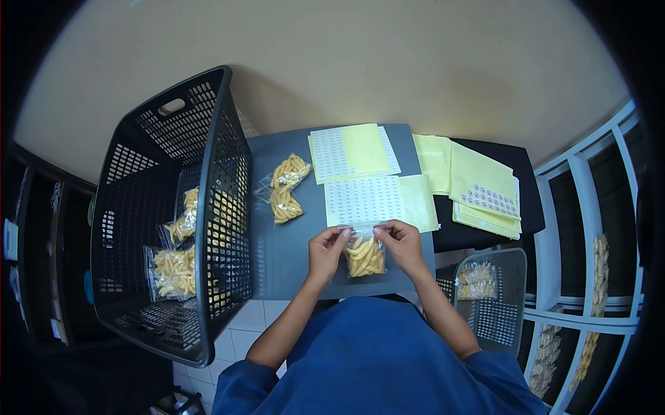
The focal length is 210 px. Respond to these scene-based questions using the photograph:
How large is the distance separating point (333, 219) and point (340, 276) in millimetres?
149

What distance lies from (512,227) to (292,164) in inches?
30.80

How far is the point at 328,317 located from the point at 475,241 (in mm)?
543

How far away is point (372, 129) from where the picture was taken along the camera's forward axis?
0.59m

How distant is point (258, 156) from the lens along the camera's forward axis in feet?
1.98

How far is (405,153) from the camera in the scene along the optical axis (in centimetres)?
56.9

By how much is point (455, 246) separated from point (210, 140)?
0.71 m

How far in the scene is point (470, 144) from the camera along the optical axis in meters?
0.64

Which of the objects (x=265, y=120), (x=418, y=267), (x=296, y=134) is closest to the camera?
(x=418, y=267)

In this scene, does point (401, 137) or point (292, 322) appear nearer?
point (292, 322)

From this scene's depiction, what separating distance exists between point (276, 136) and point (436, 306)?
2.080 ft

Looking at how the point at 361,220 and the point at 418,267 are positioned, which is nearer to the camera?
the point at 418,267

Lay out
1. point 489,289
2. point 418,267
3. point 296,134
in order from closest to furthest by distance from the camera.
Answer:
1. point 418,267
2. point 296,134
3. point 489,289

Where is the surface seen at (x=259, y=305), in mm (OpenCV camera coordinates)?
(-458, 573, 1300)

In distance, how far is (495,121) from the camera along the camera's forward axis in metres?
0.62

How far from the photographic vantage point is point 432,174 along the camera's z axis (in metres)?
0.62

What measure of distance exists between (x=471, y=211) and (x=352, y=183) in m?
0.41

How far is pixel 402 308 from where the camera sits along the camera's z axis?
407mm

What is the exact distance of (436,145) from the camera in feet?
2.08

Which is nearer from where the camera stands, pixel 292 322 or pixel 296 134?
pixel 292 322

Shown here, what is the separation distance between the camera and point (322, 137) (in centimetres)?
59.7

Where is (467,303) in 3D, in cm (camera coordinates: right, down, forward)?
(73.1, 43.8, 87.4)

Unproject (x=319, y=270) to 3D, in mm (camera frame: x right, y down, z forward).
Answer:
(-16, 96, 392)
